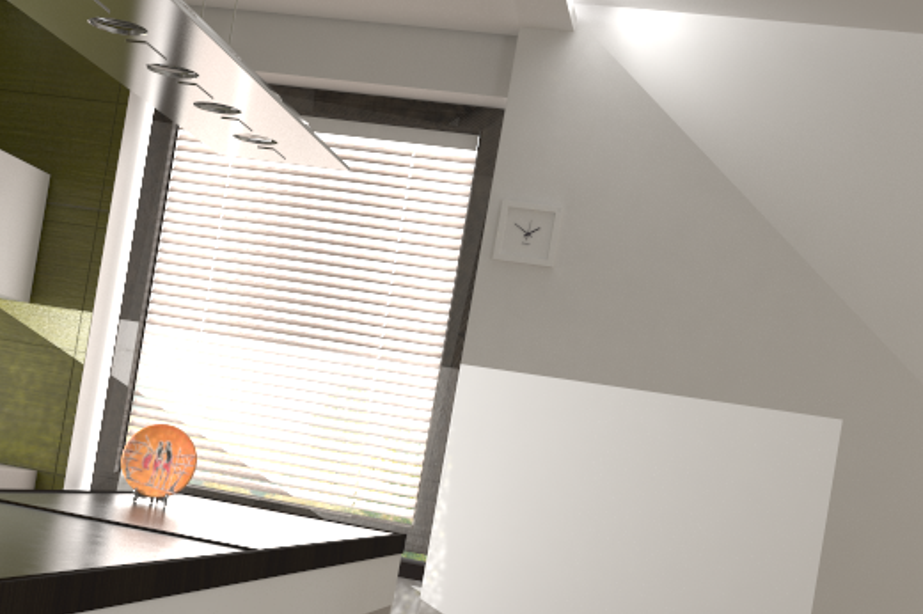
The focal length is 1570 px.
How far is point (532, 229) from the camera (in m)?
4.679
